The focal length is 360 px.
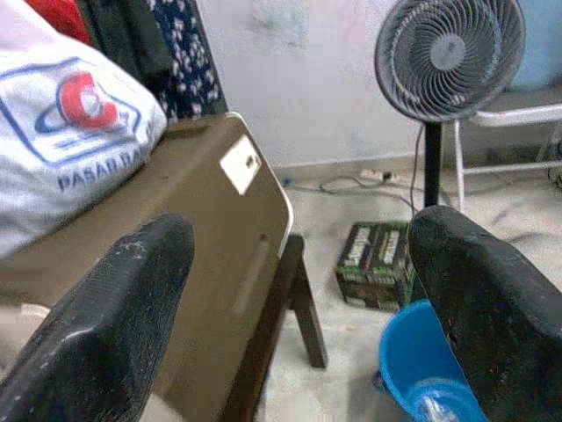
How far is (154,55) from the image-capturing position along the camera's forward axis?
979mm

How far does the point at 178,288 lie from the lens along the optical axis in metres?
0.093

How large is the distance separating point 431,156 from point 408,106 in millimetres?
206

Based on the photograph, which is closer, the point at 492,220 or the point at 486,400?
the point at 486,400

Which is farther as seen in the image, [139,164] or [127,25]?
[127,25]

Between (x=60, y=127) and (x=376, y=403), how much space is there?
863 millimetres

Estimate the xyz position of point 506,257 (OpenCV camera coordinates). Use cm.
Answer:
(4.3, 0.9, 6.9)

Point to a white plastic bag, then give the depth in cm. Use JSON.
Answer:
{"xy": [62, 131], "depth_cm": 37.5}

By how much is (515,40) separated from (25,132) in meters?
0.758

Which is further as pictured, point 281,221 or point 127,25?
point 127,25

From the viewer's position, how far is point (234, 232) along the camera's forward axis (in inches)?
17.77

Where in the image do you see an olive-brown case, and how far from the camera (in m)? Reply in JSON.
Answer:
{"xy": [219, 229], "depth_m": 0.425}

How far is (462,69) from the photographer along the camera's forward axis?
2.224 feet

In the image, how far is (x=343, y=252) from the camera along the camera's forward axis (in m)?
1.127

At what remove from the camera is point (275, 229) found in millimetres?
548

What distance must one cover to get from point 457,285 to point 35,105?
16.61 inches

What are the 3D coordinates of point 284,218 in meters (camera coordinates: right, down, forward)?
(0.000, 0.012, 0.575)

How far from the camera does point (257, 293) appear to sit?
479 millimetres

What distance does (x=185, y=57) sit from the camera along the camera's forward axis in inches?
45.68
